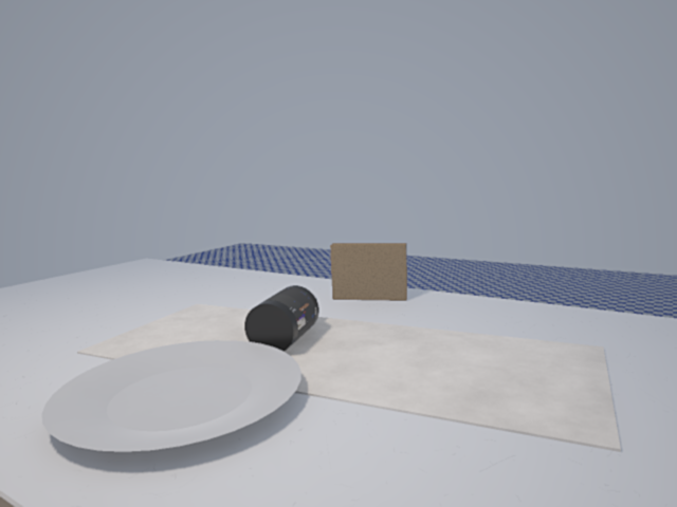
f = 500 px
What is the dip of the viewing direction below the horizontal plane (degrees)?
10 degrees.

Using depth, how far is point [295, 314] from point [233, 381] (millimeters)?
115 mm.

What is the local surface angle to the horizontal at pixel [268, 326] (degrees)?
90 degrees.

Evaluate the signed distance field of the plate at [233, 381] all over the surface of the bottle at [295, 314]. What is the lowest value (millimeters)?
4 mm.

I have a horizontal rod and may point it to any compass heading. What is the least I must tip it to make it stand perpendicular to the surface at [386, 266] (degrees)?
0 degrees.

